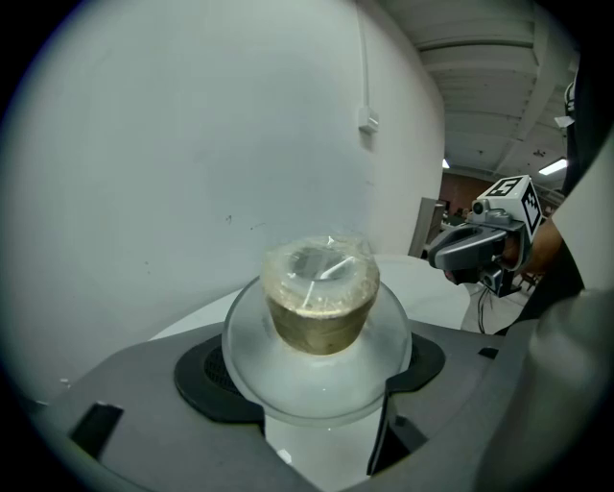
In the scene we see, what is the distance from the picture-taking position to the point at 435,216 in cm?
124.3

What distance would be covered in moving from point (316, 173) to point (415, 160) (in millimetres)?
969

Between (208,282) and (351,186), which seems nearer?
(208,282)

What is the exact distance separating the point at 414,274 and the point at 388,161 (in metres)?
0.580

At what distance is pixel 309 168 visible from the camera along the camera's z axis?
1.393 ft

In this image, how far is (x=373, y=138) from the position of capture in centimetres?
53.5

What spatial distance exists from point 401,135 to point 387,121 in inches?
7.45

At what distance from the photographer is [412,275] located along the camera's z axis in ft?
1.648

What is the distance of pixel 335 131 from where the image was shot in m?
0.422

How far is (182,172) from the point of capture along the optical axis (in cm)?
24.3

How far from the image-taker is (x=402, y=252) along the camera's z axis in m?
1.231

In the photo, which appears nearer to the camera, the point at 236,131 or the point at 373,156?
the point at 236,131

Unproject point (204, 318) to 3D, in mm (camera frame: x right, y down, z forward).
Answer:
(-266, 186, 300)

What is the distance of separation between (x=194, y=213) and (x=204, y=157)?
0.443 ft

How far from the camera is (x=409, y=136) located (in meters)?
0.704

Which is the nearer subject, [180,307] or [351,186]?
[180,307]

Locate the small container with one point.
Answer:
(319, 300)

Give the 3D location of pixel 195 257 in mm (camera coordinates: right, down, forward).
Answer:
(-296, 29, 320)
